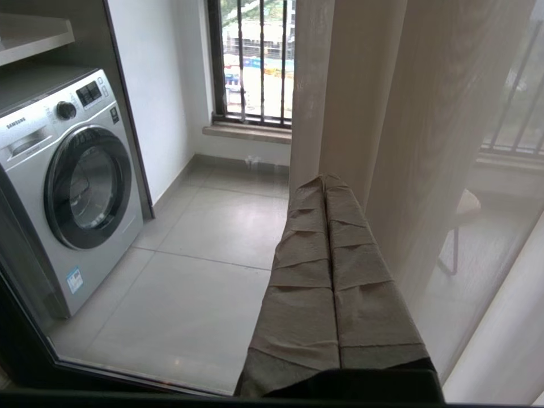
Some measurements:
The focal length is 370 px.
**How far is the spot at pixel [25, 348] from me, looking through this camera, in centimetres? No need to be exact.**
Somewhere near 119 cm.

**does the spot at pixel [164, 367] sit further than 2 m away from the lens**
No

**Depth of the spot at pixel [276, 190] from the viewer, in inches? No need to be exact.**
Estimated at 84 in.

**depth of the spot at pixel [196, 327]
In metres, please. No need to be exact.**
It's 1.46 m away.

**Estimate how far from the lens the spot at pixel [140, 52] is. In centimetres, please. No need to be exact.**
Depth: 169 cm.

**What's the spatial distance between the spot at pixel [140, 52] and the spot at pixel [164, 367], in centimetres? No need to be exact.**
That's roughly 133 cm.

